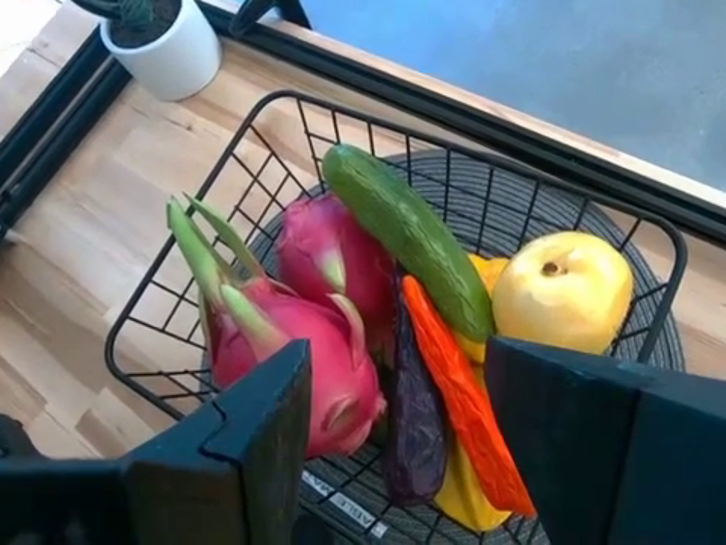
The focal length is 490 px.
If the goal is to get the yellow pear farther from the photo's vertical midline, should I tap its left or right side? Answer in JSON. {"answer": "left"}
A vertical line sweeps across the photo from left to right. Which does it reach last, the green cucumber or the yellow pear? Answer in JSON. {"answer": "the yellow pear"}
